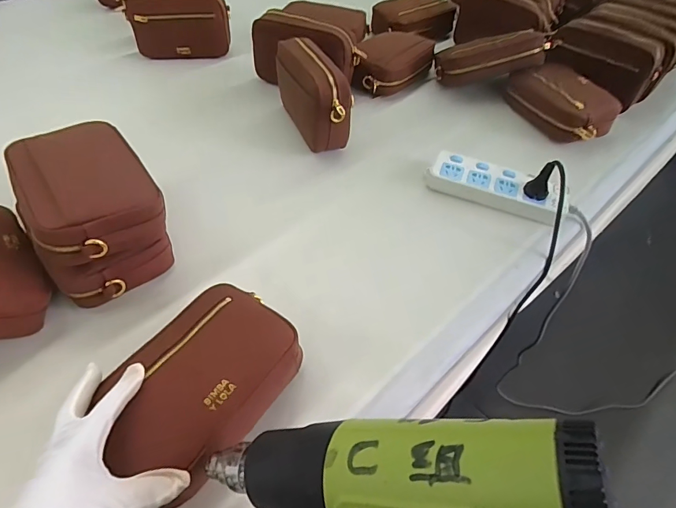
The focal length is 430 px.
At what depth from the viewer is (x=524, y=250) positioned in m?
0.568

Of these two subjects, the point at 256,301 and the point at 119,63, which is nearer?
the point at 256,301

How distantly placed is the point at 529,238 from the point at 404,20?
573mm

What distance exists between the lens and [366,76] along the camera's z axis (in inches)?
30.72

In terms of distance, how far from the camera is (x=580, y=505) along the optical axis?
191 mm

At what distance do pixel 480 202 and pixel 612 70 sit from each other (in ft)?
1.234

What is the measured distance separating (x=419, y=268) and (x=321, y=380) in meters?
0.197

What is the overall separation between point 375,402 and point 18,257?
0.422 meters

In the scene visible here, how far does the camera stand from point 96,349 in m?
0.475

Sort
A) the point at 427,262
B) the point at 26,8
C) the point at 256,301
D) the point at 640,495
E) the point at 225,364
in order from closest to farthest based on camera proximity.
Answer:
the point at 225,364 → the point at 256,301 → the point at 427,262 → the point at 26,8 → the point at 640,495

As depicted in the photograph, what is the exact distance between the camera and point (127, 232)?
1.500ft

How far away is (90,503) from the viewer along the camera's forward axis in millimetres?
302

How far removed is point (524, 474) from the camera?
20.7 cm

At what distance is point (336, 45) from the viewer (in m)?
0.728

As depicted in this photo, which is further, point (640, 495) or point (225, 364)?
point (640, 495)

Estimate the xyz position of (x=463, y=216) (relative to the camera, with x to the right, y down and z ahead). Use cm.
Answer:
(17.7, -5.3, 60.2)

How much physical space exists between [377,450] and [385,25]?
89.9 cm

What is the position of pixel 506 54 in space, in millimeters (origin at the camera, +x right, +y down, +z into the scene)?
(291, -345, 738)

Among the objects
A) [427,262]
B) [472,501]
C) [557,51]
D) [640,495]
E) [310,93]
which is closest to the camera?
[472,501]

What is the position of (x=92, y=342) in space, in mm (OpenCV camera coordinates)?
(-276, 99, 479)

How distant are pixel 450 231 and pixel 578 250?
9.25 inches

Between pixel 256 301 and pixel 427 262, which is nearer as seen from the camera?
pixel 256 301

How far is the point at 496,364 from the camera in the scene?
1279 millimetres
